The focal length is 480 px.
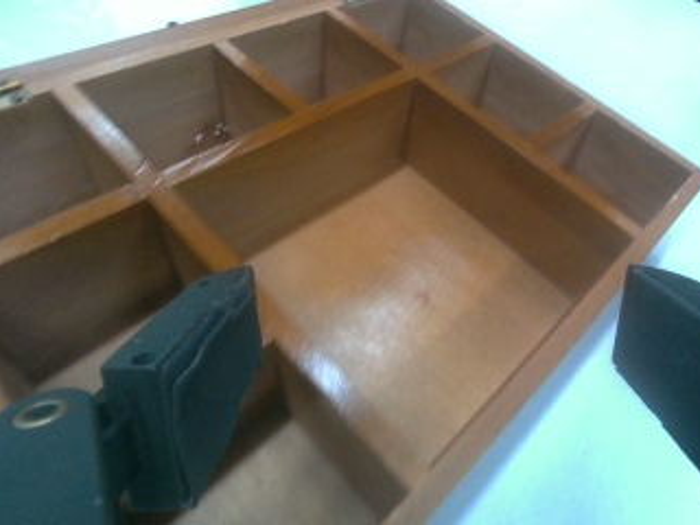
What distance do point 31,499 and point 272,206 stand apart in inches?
6.21

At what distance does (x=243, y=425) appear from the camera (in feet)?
0.535

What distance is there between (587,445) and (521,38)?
30.0 centimetres

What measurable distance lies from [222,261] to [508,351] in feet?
0.396

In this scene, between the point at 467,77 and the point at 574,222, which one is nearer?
the point at 574,222

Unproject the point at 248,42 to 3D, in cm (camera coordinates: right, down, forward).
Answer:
(-4.5, -10.0, 21.9)

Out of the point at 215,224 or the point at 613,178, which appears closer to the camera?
the point at 215,224

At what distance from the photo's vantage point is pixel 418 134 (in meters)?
0.231

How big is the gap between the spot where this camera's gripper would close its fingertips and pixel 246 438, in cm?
9.0

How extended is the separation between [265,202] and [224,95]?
64 mm

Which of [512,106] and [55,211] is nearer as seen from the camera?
[55,211]

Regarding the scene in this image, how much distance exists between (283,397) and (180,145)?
133mm

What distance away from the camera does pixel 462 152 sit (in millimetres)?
216

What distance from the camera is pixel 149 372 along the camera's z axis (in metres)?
0.063

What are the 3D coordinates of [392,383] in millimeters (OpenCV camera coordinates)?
(17, 46, 180)

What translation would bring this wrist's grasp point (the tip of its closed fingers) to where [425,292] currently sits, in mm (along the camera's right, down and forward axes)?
(14, 5, 93)

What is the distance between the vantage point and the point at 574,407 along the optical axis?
0.605 ft

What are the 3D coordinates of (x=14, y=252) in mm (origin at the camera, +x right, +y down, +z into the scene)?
(-92, -3, 139)

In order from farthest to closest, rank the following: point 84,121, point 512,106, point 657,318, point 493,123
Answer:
point 512,106, point 493,123, point 84,121, point 657,318

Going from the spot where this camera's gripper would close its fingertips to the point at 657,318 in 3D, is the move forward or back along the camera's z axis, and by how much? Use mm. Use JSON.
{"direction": "back", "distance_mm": 33}

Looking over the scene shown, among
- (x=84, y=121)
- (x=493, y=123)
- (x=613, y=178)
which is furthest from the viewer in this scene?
(x=613, y=178)

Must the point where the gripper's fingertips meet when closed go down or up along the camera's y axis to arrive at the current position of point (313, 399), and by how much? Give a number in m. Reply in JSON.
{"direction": "down", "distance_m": 0.030}

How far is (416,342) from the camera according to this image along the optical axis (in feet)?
0.627

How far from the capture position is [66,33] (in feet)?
0.905

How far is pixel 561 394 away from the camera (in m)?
0.187

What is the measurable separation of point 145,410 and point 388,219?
0.564 feet

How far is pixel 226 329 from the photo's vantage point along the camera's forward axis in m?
0.082
